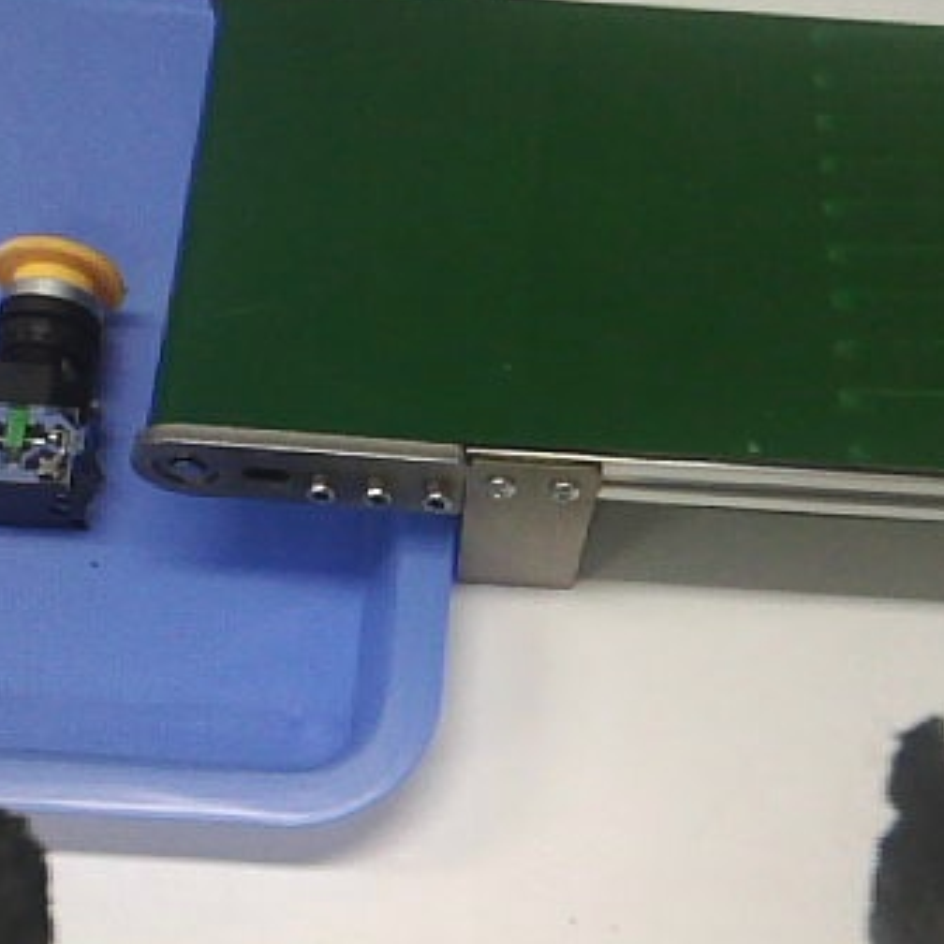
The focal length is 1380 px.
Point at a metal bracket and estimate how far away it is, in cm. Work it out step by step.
Position in the image: (526, 507)
Endpoints: (465, 516), (588, 525)
Size in pixels = √((588 − 465)² + (525 − 516)²) = 123 px
Actual size ≈ 3.2 cm
Distance from the camera = focal length × actual size ÷ size in pixels = 1380 × 3.2 ÷ 123 = 35.9 cm
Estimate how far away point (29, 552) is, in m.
0.387
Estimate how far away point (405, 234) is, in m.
0.355
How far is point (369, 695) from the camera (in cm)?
35.9
